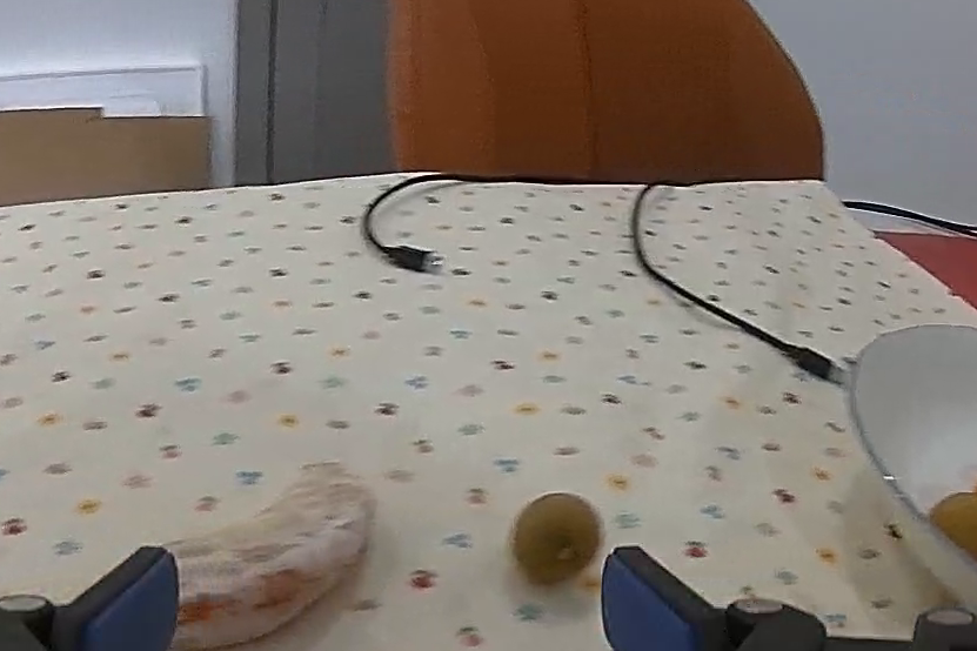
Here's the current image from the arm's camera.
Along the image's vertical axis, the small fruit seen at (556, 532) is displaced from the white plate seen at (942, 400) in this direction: down.
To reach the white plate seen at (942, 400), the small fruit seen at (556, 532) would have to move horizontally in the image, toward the right.
